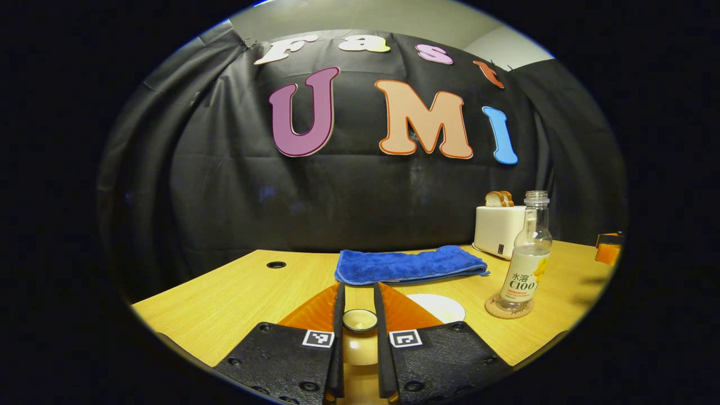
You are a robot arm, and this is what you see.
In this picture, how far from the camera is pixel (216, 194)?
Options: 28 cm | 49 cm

49 cm

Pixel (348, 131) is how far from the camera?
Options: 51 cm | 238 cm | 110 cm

51 cm

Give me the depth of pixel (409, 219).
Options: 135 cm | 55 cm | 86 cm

55 cm

